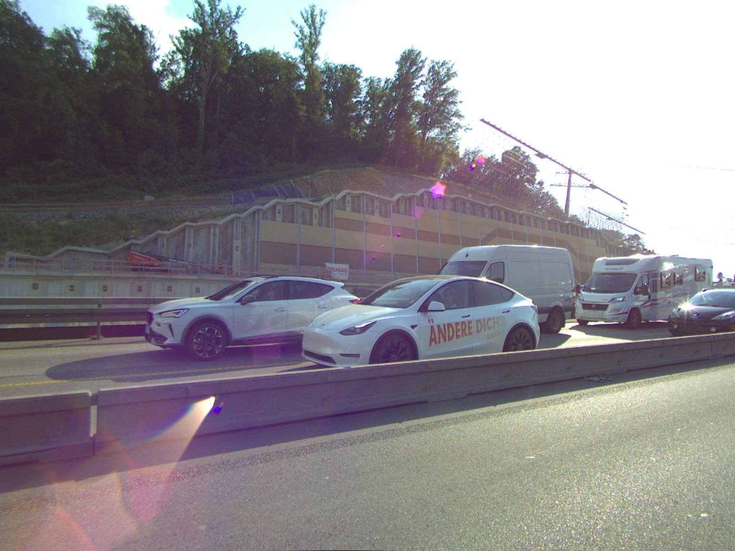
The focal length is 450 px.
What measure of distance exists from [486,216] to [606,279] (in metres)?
61.3

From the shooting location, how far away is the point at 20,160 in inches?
2568

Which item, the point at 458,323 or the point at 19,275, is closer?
the point at 458,323

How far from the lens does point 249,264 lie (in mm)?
44894

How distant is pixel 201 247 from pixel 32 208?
26.2 metres

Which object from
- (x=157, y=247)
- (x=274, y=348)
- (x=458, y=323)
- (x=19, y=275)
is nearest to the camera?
(x=458, y=323)

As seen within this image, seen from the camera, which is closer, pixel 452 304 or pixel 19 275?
pixel 452 304

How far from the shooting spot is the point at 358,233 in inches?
2332

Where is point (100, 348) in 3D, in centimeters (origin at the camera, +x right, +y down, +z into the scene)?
(-527, 138, 865)

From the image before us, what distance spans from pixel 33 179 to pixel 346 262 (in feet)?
151

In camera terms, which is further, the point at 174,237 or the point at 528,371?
the point at 174,237

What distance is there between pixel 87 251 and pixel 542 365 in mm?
44982

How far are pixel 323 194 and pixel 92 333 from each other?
60.0 metres

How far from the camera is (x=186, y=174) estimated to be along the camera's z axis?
6993 centimetres

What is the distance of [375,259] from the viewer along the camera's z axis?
2383 inches

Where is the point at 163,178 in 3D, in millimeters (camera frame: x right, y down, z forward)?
(-31158, -14287, 67757)

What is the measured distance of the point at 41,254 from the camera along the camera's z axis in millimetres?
38753

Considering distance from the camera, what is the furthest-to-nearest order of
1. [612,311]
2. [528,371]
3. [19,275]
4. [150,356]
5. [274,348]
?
[19,275] → [612,311] → [274,348] → [150,356] → [528,371]

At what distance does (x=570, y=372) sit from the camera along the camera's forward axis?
293 inches

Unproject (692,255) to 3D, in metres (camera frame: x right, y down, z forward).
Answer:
(13.64, -0.82, 19.74)

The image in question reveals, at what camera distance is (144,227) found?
4709 cm

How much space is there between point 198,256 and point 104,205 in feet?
44.9

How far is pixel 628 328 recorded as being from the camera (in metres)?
15.8
